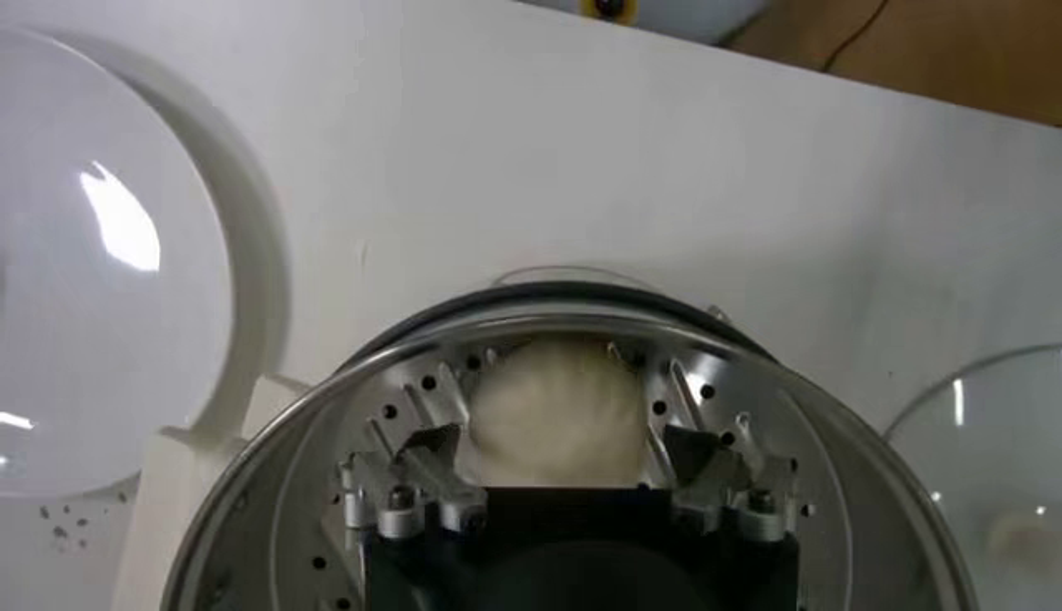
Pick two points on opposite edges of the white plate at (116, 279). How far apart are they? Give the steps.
Actual size ≈ 27.9 cm
Edge pixels: (116, 78), (116, 479)
Size in the image = 479 - 78 = 401 px
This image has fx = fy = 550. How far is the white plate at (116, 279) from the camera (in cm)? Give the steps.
Distance = focal length * actual size / size in the image = 550 * 27.9 / 401 = 38.3 cm
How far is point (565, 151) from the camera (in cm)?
37.3
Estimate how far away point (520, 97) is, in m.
0.367
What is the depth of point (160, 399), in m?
0.390
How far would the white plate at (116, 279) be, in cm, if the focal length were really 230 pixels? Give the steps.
Distance = focal length * actual size / size in the image = 230 * 27.9 / 401 = 16.0 cm
